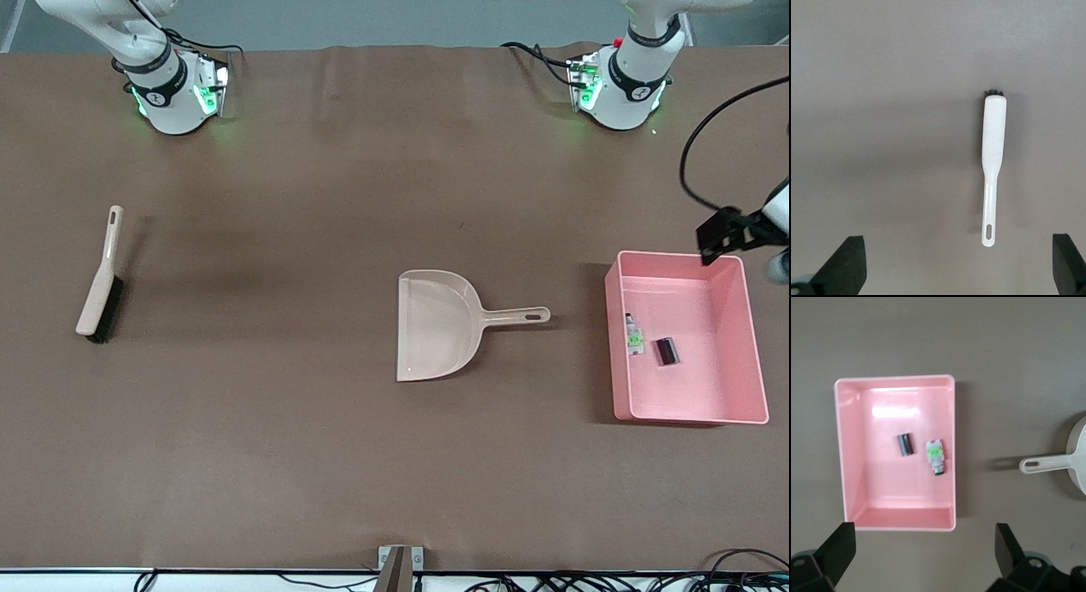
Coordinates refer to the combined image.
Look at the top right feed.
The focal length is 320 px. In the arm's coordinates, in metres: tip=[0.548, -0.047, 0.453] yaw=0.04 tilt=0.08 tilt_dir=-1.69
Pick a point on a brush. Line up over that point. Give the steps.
Brush: at (993, 164)
Spot straight below the gripper: (975, 109)
Gap right in the image ~ 0.033 m
Gap up in the image ~ -0.097 m
Image right, in the arm's axes = (cos(yaw), sin(yaw)) = (cos(0.04), sin(0.04)) = (0.999, 0.040)
Image up, in the arm's axes = (-sin(yaw), cos(yaw)) = (-0.040, 0.999)
Move = gap right * image right + gap up * image up = 0.033 * (0.999, 0.040) + (-0.097) * (-0.040, 0.999) = (0.037, -0.096) m
Target = tip + move = (0.548, -0.047) + (0.037, -0.096) = (0.585, -0.143) m
Distance to move = sqrt(0.037**2 + (-0.096)**2) = 0.103 m
Already lined up (within 0.02 m)? 0.103 >= 0.02, so no
